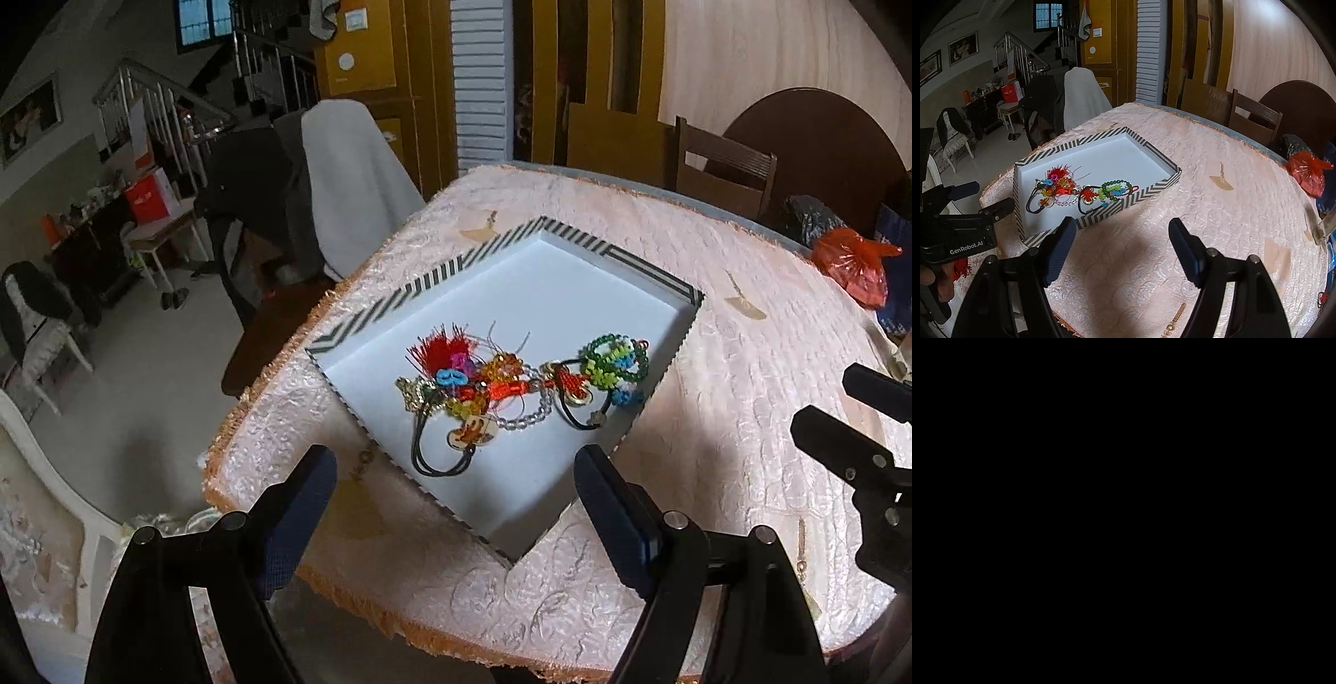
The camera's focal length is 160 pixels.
Find the depth of the table seen at (x=1206, y=208).
289 millimetres from the camera.
Find the depth of the shallow box seen at (x=1154, y=192).
305 millimetres from the camera.
Find the depth of the spot at pixel (x=1110, y=110).
642 millimetres from the camera.
Find the depth of the spot at pixel (x=1236, y=205).
289 millimetres from the camera.
